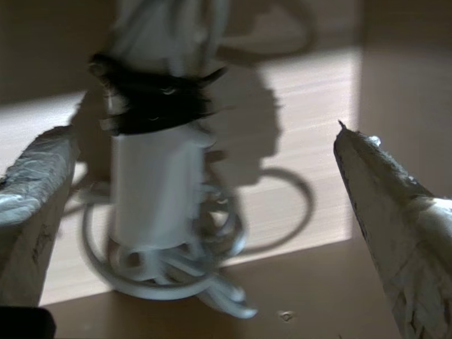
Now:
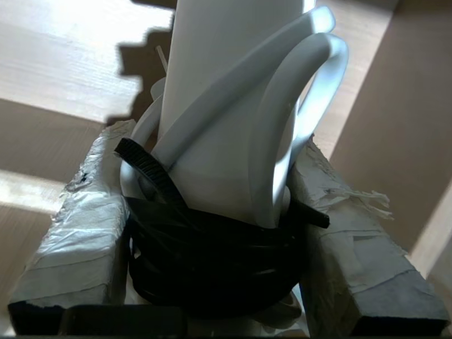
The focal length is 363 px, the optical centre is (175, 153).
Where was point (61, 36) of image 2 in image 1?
hidden
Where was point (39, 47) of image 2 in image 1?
out of view
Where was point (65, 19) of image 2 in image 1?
hidden
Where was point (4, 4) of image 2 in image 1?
out of view
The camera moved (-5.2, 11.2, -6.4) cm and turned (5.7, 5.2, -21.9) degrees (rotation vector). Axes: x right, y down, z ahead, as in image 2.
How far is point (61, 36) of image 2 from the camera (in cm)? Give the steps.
Same point in image 1: hidden, so can't triangulate
Estimated depth ≈ 26.7 cm
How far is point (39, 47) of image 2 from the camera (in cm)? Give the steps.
Same point in image 1: out of view, so can't triangulate
Estimated depth ≈ 26.8 cm
